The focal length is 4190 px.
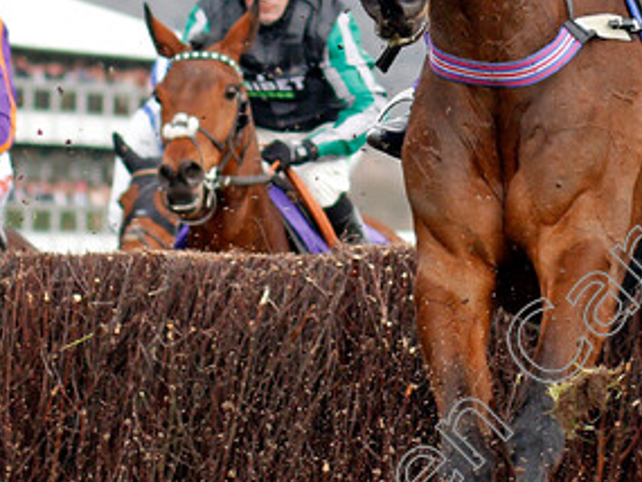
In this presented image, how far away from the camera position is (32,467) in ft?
39.0

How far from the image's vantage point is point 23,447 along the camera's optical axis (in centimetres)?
1186

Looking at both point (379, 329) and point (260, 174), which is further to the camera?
point (260, 174)

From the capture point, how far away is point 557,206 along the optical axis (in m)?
9.81

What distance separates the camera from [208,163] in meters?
16.4

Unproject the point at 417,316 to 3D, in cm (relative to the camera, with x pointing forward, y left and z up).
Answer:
(987, -23, -18)

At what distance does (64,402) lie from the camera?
11855 millimetres

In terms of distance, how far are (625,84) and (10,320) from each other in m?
2.30

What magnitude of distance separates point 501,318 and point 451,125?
6.05 ft

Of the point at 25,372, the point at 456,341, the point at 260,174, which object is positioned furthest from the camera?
the point at 260,174

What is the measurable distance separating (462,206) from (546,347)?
0.42 m

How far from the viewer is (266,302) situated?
1197cm

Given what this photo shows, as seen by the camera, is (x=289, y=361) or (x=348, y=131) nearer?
(x=289, y=361)

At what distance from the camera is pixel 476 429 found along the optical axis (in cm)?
967

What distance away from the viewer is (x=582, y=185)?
9.87 meters

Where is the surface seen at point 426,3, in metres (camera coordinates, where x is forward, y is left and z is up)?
(8.72, -0.22, 0.50)

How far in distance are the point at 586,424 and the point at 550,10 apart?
204 cm

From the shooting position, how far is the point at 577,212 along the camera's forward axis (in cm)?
984

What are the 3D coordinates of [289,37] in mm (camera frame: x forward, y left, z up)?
(19250, 145, 937)

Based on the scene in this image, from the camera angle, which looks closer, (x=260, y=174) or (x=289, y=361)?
(x=289, y=361)

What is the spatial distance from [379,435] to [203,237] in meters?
5.20

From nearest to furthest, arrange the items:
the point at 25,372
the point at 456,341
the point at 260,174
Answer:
the point at 456,341 → the point at 25,372 → the point at 260,174

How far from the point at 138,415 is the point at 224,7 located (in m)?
7.88
